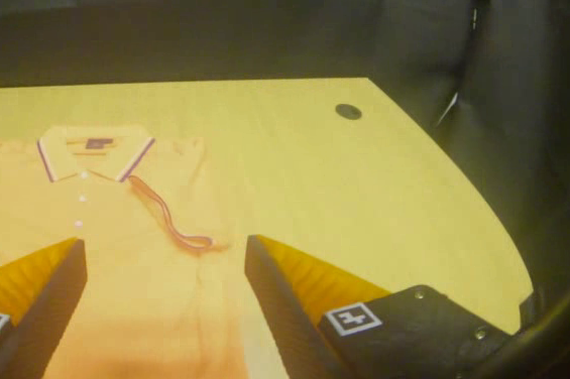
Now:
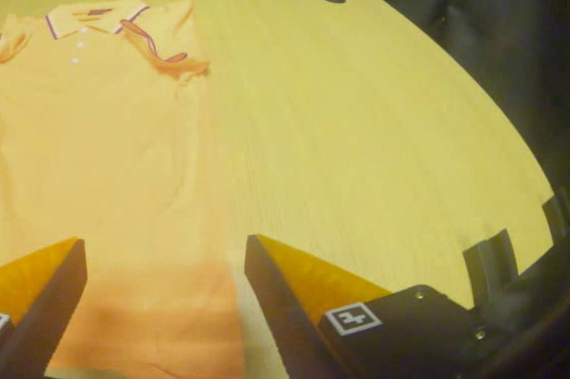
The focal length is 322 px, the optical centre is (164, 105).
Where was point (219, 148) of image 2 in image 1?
[244, 343]
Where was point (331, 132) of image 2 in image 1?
hidden
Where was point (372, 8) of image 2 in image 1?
[389, 121]
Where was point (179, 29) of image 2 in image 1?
[193, 184]
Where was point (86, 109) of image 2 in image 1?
[101, 299]
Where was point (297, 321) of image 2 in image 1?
on the gripper
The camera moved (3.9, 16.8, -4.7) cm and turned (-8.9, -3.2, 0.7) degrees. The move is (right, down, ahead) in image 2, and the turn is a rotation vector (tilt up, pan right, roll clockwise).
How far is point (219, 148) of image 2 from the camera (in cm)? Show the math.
In image 1: (244, 343)
Lens distortion: too large to triangulate
Depth by eye ≈ 29.2 cm
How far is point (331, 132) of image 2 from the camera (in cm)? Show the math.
In image 1: hidden, so can't triangulate
Depth by eye ≈ 29.6 cm
